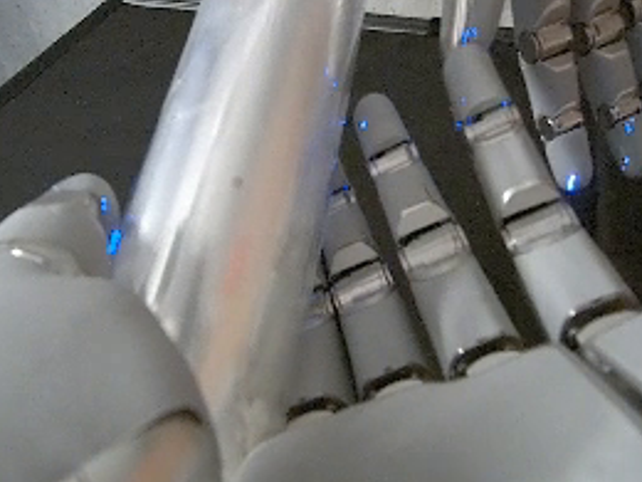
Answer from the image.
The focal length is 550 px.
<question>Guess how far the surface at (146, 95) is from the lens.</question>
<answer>747 millimeters.</answer>
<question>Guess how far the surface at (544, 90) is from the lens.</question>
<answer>234 millimeters.</answer>
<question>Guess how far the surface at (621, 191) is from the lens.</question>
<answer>595 millimeters.</answer>
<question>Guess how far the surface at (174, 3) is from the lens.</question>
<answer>923 millimeters.</answer>
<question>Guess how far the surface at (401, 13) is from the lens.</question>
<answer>878 millimeters.</answer>
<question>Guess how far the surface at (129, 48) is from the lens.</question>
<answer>829 millimeters.</answer>
